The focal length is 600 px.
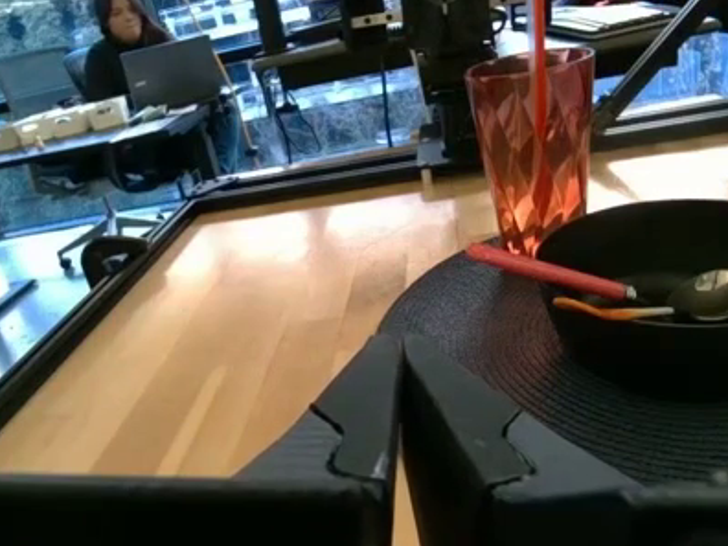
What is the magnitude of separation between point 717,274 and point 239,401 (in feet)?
1.028

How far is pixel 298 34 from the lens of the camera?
1150mm

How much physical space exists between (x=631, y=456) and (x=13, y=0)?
3897mm

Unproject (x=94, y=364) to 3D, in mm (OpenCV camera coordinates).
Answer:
(-223, 76, 484)

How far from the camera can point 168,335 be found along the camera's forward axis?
507 mm

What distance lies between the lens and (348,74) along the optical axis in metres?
1.077

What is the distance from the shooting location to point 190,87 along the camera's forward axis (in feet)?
7.430

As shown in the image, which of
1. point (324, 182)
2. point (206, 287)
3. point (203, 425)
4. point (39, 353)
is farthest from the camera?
point (324, 182)

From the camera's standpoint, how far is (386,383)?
0.083 m

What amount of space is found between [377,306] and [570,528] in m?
0.440

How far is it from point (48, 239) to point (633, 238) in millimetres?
3745

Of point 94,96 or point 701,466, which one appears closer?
point 701,466

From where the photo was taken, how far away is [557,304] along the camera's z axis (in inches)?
13.60

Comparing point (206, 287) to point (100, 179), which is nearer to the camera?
point (206, 287)

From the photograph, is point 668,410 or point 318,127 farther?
point 318,127

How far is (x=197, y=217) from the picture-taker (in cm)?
79.4

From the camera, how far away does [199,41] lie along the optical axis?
7.439 ft

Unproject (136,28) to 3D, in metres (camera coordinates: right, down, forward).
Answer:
(-0.979, -1.053, 2.489)

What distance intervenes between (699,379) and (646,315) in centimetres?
4.9

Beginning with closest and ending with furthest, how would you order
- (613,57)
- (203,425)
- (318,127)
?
(203,425), (613,57), (318,127)

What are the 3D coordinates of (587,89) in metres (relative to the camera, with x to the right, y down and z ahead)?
(0.156, -0.129, 0.420)

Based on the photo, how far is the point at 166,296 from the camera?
58.0cm

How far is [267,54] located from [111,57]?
1680 millimetres
